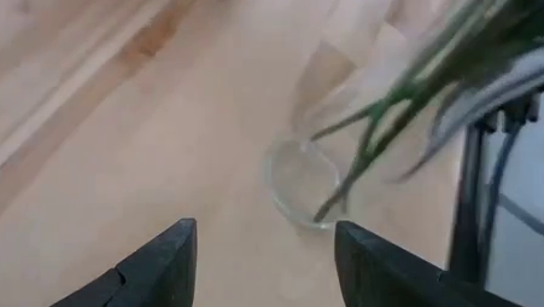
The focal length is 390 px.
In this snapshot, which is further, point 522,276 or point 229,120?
point 522,276

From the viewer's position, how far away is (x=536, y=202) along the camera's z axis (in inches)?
70.49

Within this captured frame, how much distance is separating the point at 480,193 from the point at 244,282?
0.612 ft

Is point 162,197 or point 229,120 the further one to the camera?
point 229,120

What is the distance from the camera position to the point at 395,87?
154 mm

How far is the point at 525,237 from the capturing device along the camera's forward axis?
65.20 inches

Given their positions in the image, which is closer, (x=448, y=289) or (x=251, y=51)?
(x=448, y=289)

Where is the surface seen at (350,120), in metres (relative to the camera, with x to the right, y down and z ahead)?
(0.051, -0.022, 0.265)

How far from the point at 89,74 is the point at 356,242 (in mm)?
163

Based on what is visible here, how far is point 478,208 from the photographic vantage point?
0.273 meters

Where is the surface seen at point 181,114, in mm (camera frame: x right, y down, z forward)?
(-49, -21, 207)

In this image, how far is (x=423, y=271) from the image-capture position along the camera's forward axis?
0.251 ft

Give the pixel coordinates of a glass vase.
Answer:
(313, 175)

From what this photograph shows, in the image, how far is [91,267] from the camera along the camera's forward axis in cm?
15.4

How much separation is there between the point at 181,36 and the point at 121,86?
0.054 metres

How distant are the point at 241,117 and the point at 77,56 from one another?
0.093m

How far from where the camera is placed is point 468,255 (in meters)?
0.255

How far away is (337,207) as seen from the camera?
20.8 centimetres
